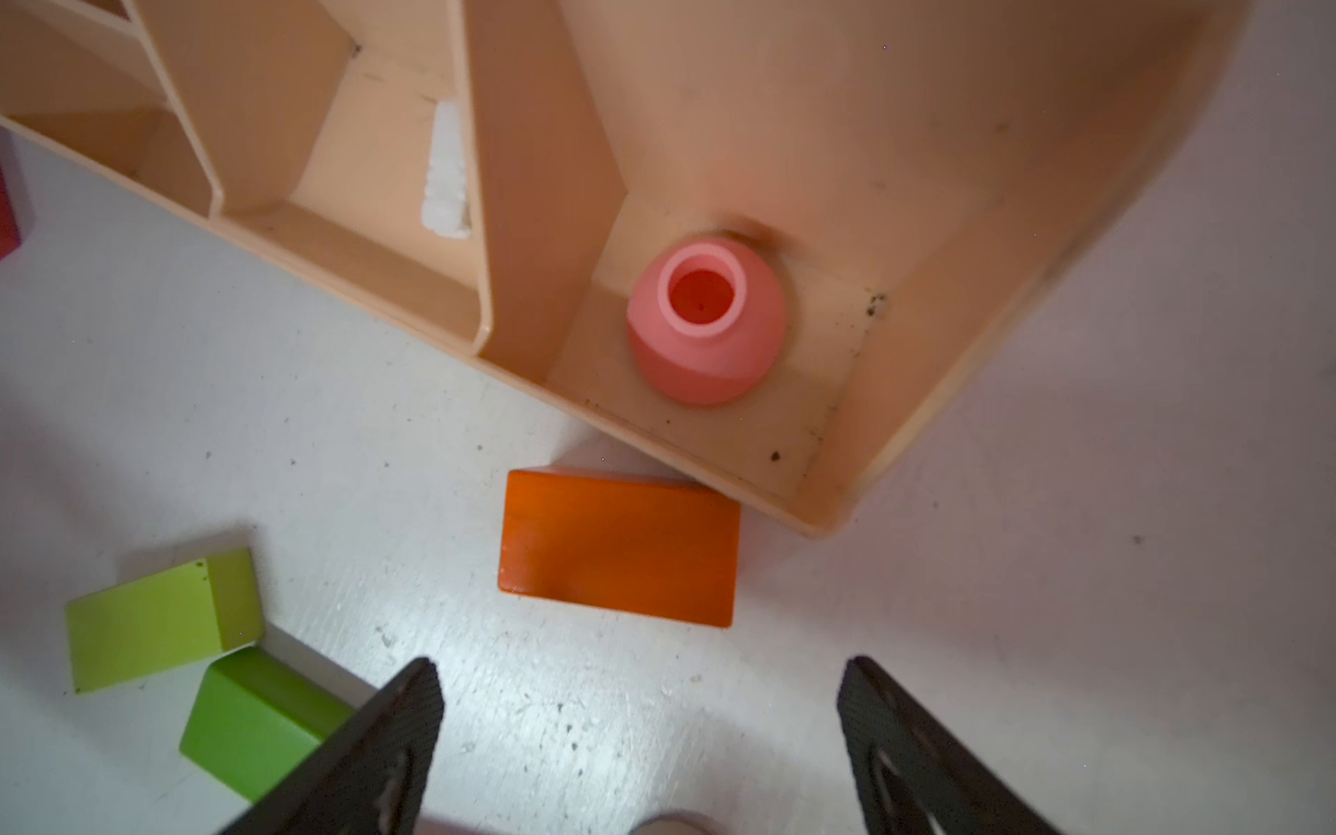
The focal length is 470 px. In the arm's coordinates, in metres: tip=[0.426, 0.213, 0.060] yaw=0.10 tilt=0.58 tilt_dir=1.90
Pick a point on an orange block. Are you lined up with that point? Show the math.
Orange block: at (621, 544)
Spot straight below the gripper: (673, 611)
Gap right in the picture ≈ -0.010 m
Gap up in the picture ≈ 0.023 m
Picture right, in the arm's axes = (cos(yaw), sin(yaw)) = (cos(0.10), sin(0.10)) = (0.995, 0.100)
Picture up, in the arm's axes = (-sin(yaw), cos(yaw)) = (-0.100, 0.995)
Move = gap right × picture right + gap up × picture up = -0.010 × (0.995, 0.100) + 0.023 × (-0.100, 0.995) = (-0.012, 0.022) m
Goal = tip + move = (0.426, 0.213) + (-0.012, 0.022) = (0.414, 0.235) m
Length of the move = √((-0.012)² + 0.022²) = 0.025 m
Lined up (within 0.02 m)? 0.025 ≥ 0.02, so no
